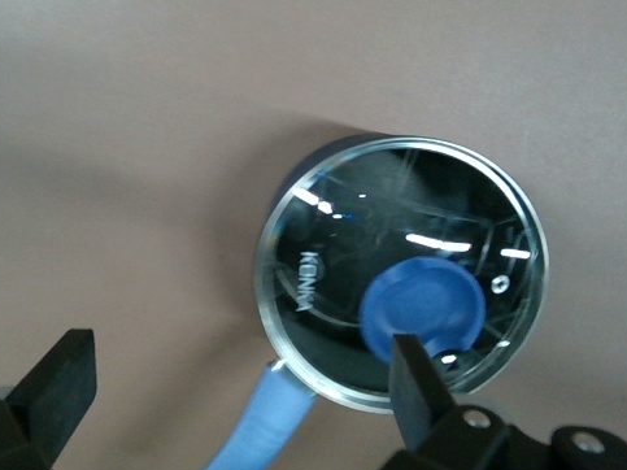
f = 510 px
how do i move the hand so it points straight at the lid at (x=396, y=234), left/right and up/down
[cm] right by 8.6; up by 1.0
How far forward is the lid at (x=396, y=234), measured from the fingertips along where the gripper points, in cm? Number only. 15.1
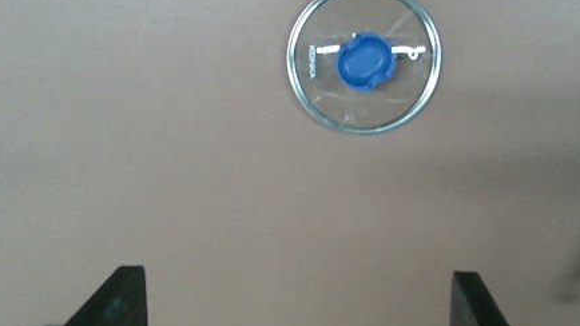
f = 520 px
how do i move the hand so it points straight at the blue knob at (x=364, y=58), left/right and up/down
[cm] right by 4.3; up by 7.7
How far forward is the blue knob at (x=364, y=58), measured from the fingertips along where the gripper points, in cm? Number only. 38.4
